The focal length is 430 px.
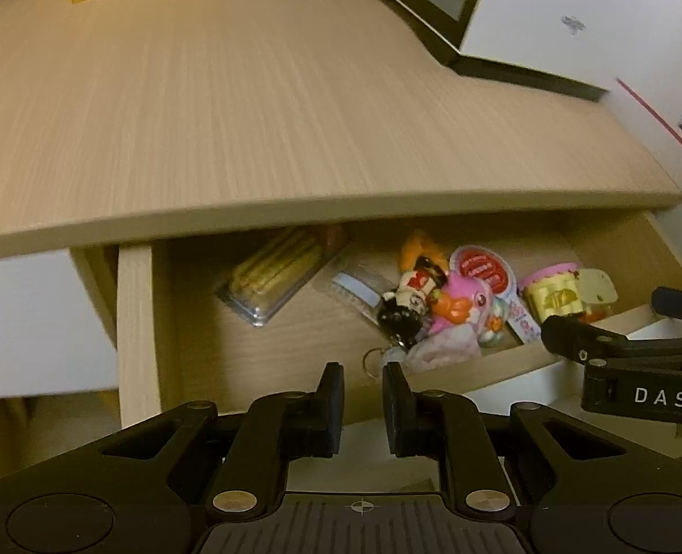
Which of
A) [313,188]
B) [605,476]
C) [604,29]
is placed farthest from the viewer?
[604,29]

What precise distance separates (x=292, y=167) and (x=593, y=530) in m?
0.19

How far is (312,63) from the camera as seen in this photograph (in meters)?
0.27

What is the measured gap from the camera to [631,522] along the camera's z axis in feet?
0.15

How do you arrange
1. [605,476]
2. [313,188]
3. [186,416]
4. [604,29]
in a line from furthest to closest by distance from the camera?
1. [604,29]
2. [313,188]
3. [186,416]
4. [605,476]

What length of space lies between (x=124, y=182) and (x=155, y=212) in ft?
0.09

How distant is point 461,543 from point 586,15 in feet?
1.25

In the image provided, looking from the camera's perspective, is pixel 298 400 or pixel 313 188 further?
pixel 313 188

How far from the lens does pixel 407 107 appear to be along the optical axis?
0.26 meters

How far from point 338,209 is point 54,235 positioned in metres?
0.13

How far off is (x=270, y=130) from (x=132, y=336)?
12.4 cm

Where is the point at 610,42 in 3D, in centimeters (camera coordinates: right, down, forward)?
(24.0, -21.4, 28.7)

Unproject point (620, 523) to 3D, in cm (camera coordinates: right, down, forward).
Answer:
(4.2, 3.8, 4.6)

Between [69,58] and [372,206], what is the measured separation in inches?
9.85

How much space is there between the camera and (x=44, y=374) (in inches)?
9.45

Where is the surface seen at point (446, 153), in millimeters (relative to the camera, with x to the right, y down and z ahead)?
(60, -71, 233)

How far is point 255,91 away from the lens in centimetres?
23.7

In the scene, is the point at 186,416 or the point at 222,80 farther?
the point at 222,80

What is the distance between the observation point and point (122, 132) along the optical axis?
0.19 m

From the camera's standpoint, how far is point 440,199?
21.4cm

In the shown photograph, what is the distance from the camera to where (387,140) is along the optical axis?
0.23 metres

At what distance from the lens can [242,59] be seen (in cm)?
26.0

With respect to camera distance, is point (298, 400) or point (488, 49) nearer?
point (298, 400)
